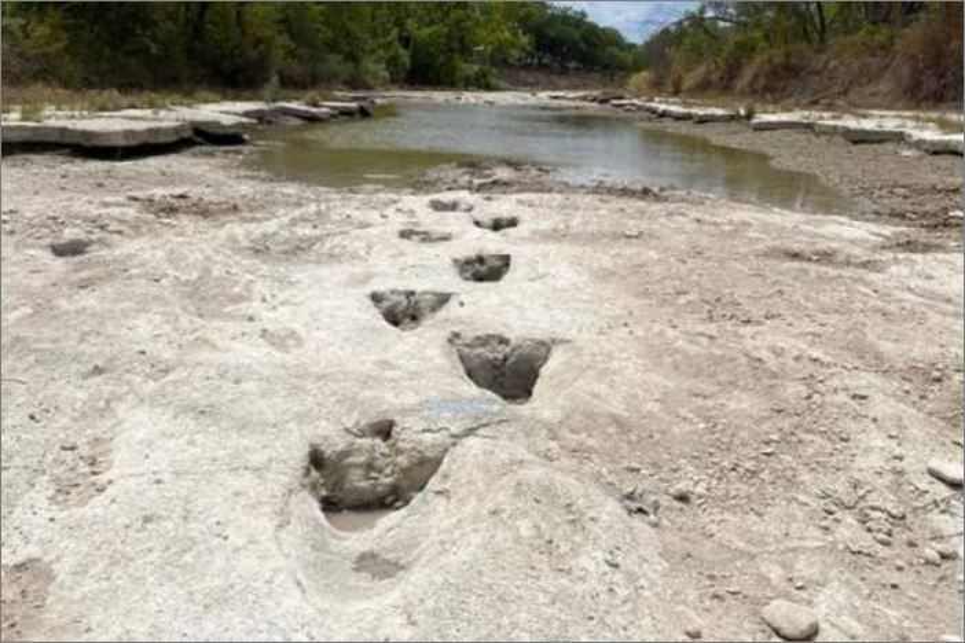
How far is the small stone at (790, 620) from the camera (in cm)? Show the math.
Edges: (761, 610), (819, 630)
Physical size ~ 18.4 cm
Apparent size = sqrt((819 - 761)**2 + (630 - 610)**2) = 61 px
Focal length ~ 940 px
Depth = focal length * physical size / apparent size = 940 * 18.4 / 61 = 283.5 cm
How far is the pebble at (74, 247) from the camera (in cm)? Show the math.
Edges: (50, 252), (94, 242)
Physical size ~ 30.1 cm
Apparent size = sqrt((94 - 50)**2 + (252 - 242)**2) = 45 px
Depth = focal length * physical size / apparent size = 940 * 30.1 / 45 = 628.8 cm
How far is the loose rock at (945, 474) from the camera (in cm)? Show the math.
Edges: (926, 469), (964, 477)
Physical size ~ 16.2 cm
Apparent size = sqrt((964 - 926)**2 + (477 - 469)**2) = 39 px
Depth = focal length * physical size / apparent size = 940 * 16.2 / 39 = 390.5 cm
